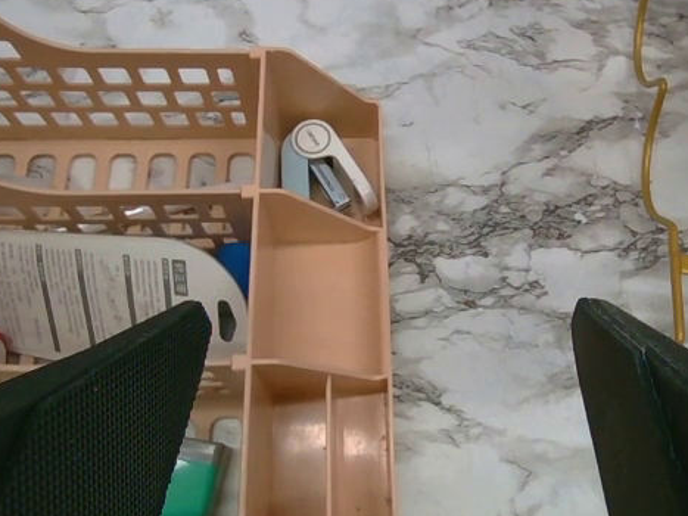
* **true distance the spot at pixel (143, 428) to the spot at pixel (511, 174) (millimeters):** 328
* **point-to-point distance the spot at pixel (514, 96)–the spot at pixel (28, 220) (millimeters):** 301
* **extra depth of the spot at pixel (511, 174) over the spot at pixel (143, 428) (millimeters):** 282
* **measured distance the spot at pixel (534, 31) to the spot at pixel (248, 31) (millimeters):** 204
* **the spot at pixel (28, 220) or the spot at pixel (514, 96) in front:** spot at pixel (28, 220)
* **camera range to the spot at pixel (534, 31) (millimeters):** 444
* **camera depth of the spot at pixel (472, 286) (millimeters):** 376
